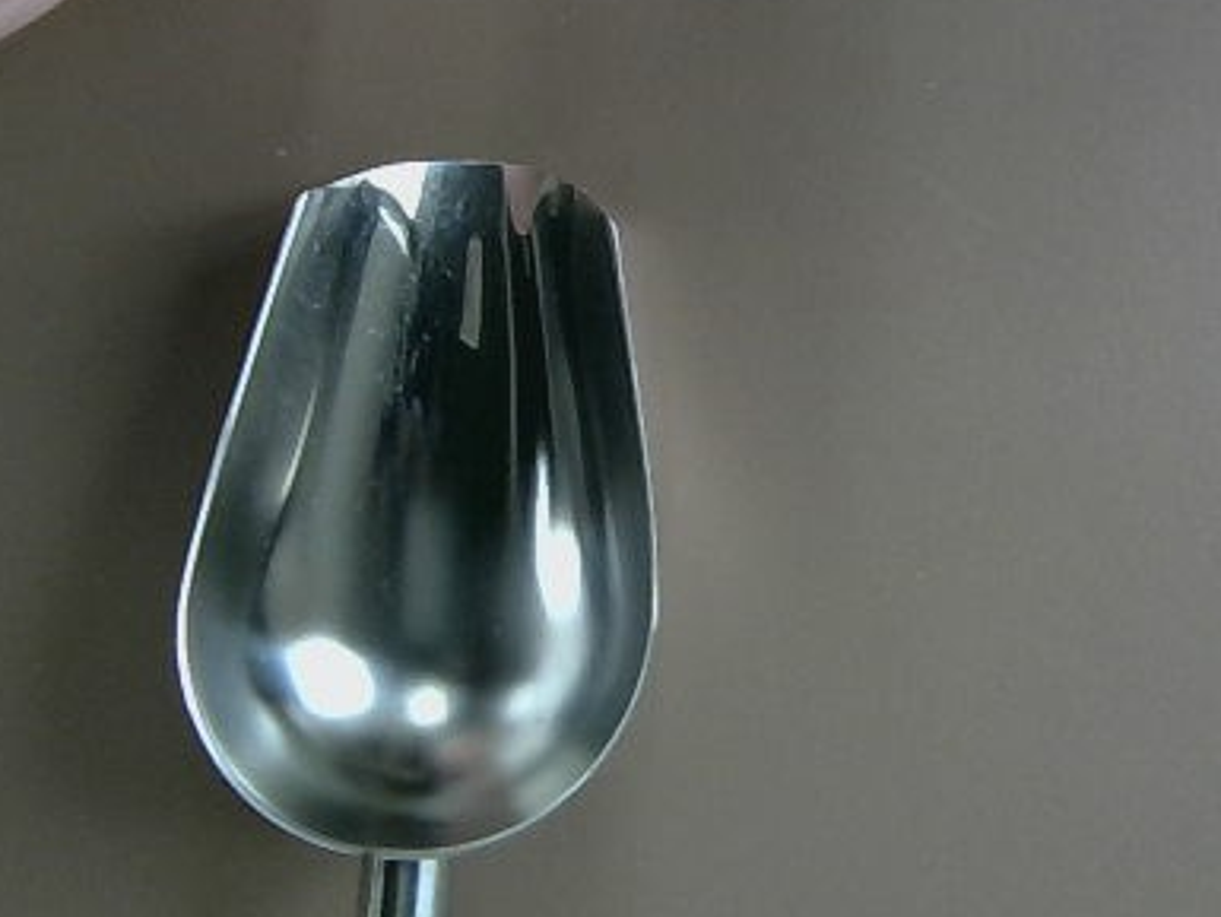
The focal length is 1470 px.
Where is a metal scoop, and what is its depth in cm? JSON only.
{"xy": [420, 579], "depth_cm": 31.5}
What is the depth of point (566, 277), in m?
0.322
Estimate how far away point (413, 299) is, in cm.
32.0
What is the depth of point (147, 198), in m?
0.337
